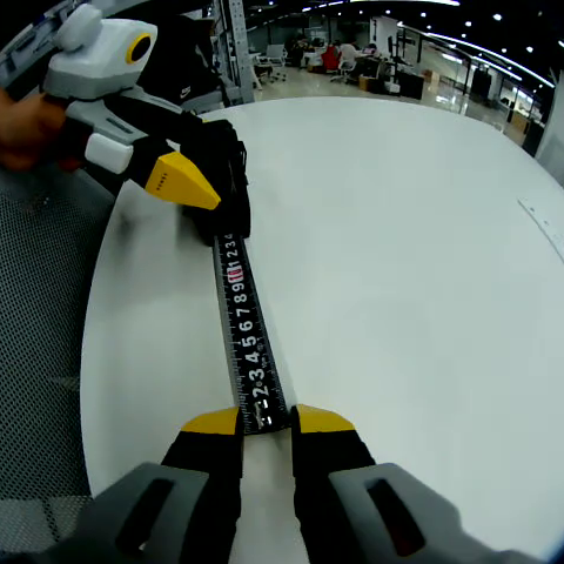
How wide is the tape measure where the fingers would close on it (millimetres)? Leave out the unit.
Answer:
25
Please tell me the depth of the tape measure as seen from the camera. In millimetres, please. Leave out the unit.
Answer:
128
